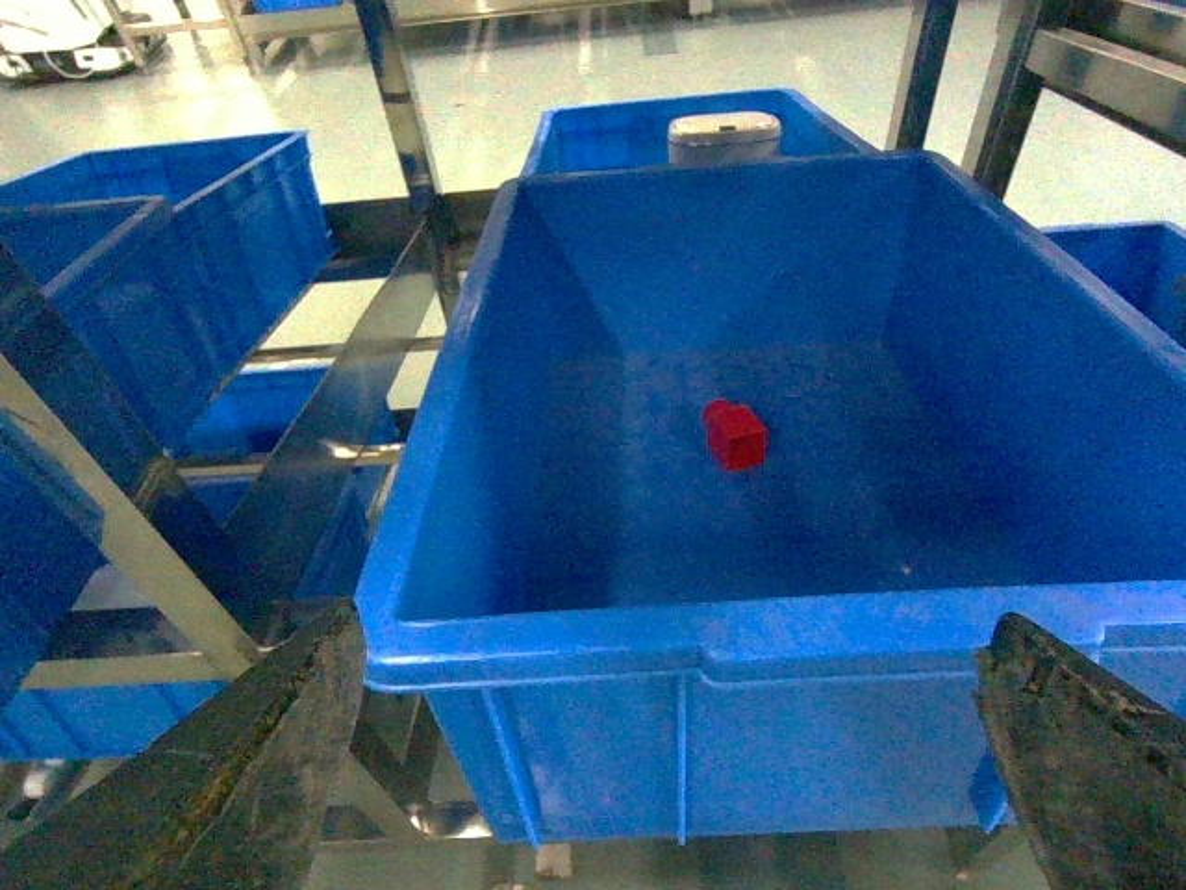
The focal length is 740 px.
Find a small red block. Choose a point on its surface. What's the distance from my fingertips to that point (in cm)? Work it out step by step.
Where the fingertips would meet: pixel (676, 626), depth ≈ 10.1 cm
Small red block: pixel (734, 434), depth ≈ 54.8 cm
Forward = object depth − fingertip depth = 54.8 − 10.1 = 44.7 cm
Right of the fingertips ≈ 8.3 cm
Down from the fingertips ≈ -4.2 cm
Total distance = √(forward² + right² + down²) = √(44.7² + 8.3² + (-4.2)²) = 45.7 cm
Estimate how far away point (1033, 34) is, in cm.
80.8
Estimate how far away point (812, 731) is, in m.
0.274
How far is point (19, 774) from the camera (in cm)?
90.2
